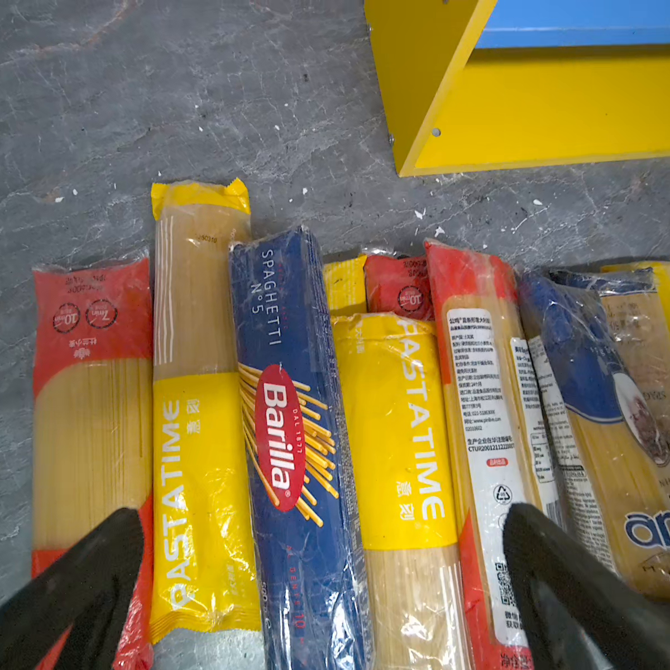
Prompt: How far is the yellow Pastatime bag at x=204, y=550 from the fingertips, broken down into sideways, up-down and forward-back?
Options: 7.9cm left; 15.7cm up; 10.0cm forward | 7.9cm right; 15.7cm down; 10.0cm forward | 7.9cm right; 15.7cm up; 10.0cm forward | 7.9cm left; 15.7cm down; 10.0cm forward
Response: 7.9cm left; 15.7cm down; 10.0cm forward

Prompt: need to line the fingers up with the white label at x=476, y=364, which way, left or right?
Options: left | right
Response: right

Prompt: Estimate the camera's range to the white label at x=476, y=364.
Options: 11.8cm | 25.8cm | 5.4cm | 56.5cm
Response: 25.8cm

